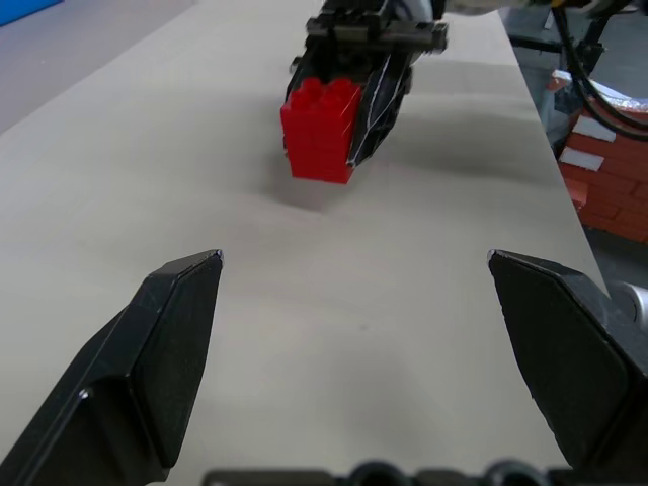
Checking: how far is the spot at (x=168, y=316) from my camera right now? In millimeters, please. I'd say 68 millimeters.
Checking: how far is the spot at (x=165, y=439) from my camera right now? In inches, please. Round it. About 3 inches from the camera.
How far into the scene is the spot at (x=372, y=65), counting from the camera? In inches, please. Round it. The depth is 9 inches.
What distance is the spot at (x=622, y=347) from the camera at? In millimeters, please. It's roughly 60 millimeters from the lens.
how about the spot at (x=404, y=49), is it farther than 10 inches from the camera No
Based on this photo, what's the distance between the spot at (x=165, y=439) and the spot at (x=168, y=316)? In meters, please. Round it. It comes to 0.02 meters.
